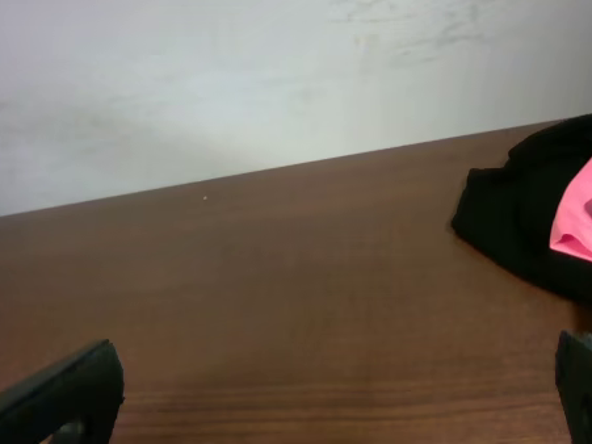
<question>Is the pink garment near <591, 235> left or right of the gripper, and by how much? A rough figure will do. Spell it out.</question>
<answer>nineteen centimetres to the right</answer>
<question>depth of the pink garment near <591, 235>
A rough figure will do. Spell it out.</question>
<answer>twenty-nine centimetres</answer>
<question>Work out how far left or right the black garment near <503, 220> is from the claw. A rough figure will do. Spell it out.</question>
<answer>fifteen centimetres to the right</answer>
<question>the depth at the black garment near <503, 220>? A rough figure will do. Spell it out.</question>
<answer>thirty-seven centimetres</answer>
